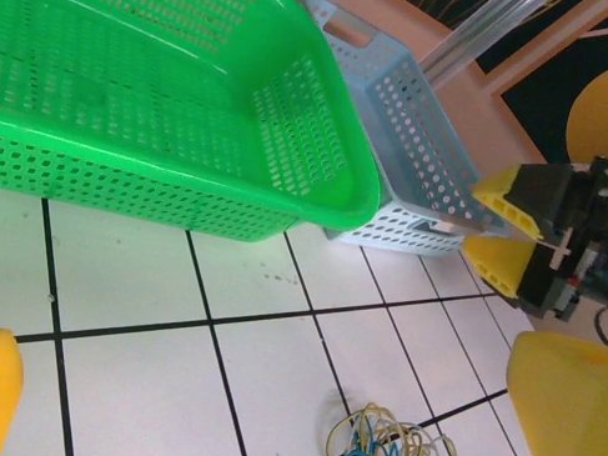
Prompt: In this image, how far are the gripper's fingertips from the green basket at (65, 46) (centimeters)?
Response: 34.4 centimeters

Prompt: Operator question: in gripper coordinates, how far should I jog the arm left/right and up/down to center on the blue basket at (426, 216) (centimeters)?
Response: 14.0 centimeters to the right, 14.4 centimeters down

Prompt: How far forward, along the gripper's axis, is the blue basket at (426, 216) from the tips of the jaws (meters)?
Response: 0.289 meters

